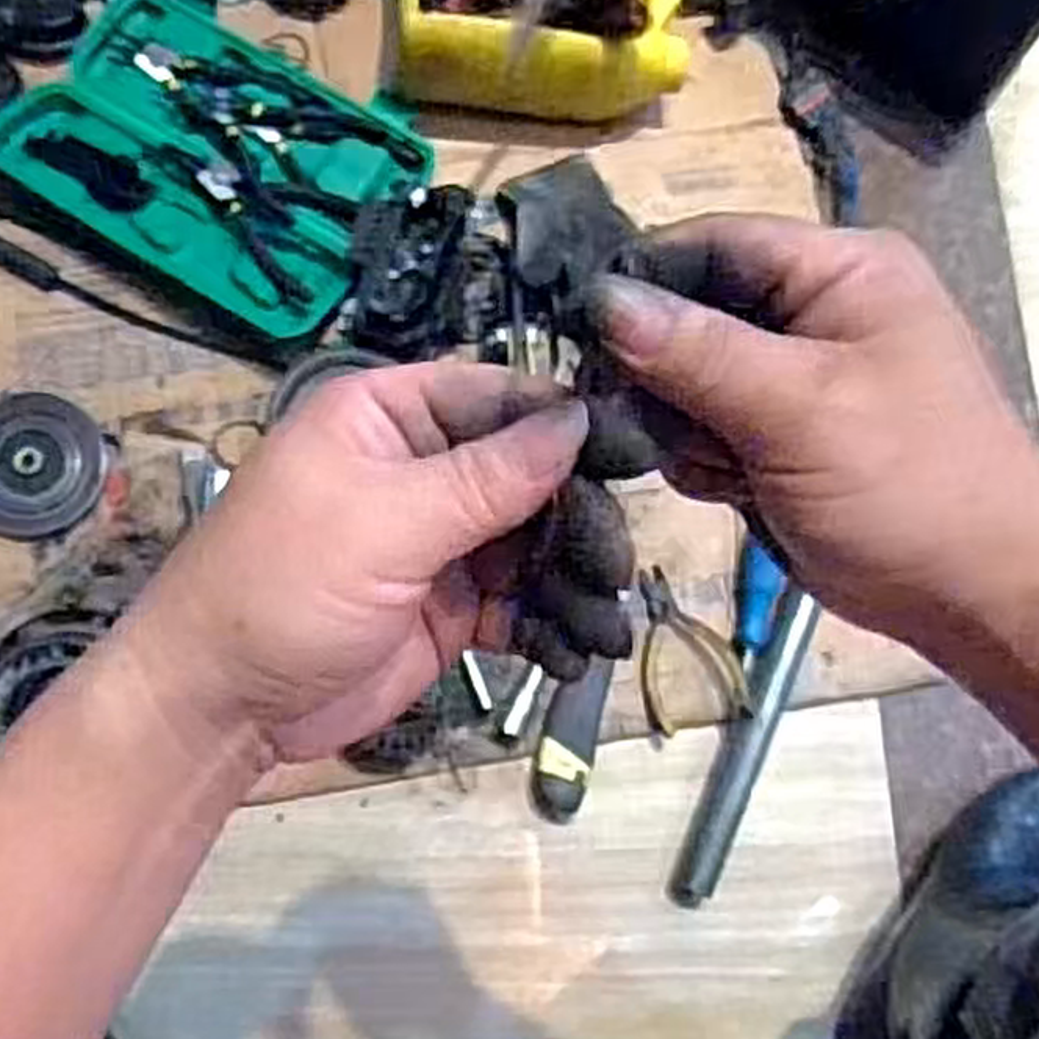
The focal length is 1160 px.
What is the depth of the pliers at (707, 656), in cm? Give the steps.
Edge pixels: (639, 582), (676, 732)
True size parallel to the image plane ≈ 10.7 cm
Size in pixels = √((676 − 639)² + (732 − 582)²) = 154 px
Distance from the camera = focal length × true size ÷ size in pixels = 1160 × 10.7 ÷ 154 = 80.6 cm
